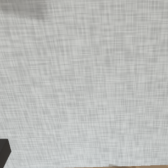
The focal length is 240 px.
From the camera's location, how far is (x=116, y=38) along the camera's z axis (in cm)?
25.1

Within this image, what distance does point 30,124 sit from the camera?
0.335 metres

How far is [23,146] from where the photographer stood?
1.181ft

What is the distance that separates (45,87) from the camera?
297 millimetres

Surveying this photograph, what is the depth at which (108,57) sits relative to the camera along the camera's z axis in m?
0.265

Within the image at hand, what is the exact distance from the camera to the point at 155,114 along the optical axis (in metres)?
0.304

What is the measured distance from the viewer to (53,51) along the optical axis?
0.268m

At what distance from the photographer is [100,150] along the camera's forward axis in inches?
13.80

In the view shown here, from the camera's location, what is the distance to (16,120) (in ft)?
1.094
